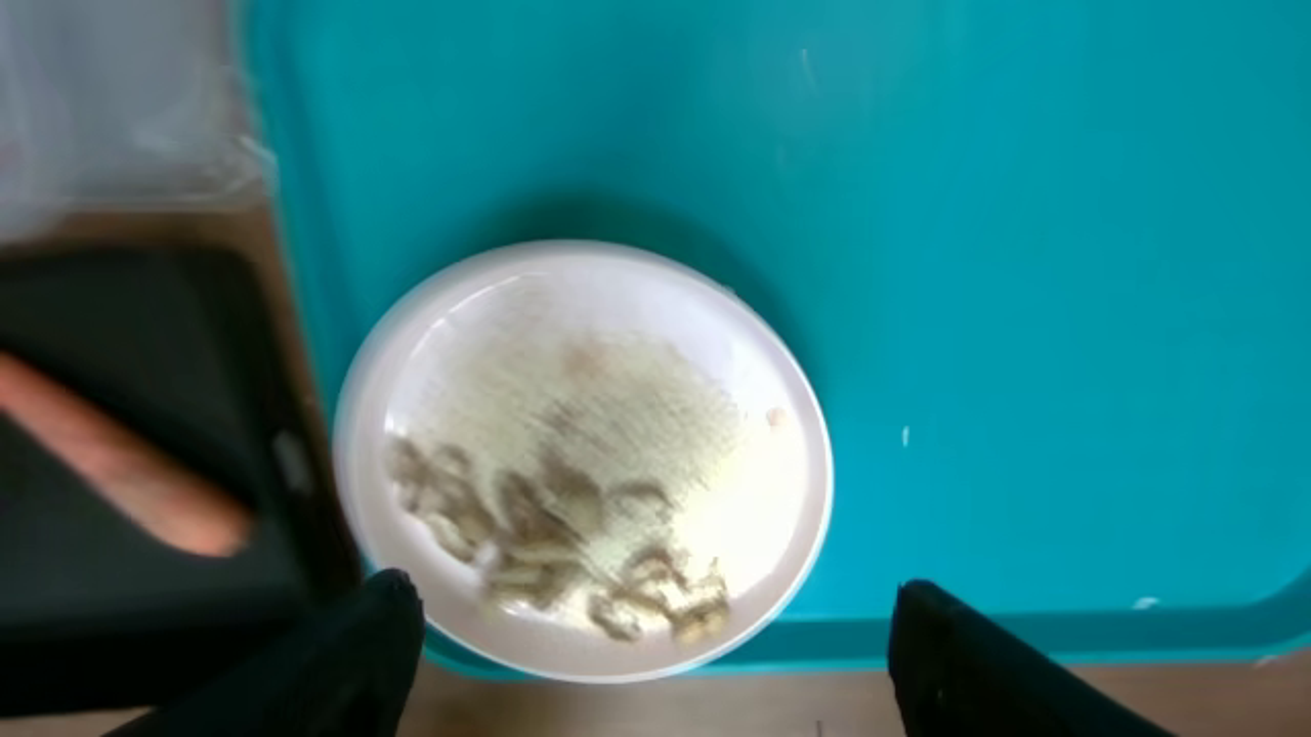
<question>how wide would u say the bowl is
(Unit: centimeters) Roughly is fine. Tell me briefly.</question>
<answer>roughly 19 centimeters</answer>
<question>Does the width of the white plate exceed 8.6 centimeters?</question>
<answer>Yes.</answer>
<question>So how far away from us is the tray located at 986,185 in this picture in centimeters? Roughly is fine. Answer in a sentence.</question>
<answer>The tray located at 986,185 sits about 23 centimeters away.</answer>
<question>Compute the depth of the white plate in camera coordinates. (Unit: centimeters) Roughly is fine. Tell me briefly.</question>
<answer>Somewhere near 24 centimeters.</answer>
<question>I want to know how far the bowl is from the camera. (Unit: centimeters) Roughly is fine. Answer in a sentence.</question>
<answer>It's roughly 26 centimeters from the lens.</answer>
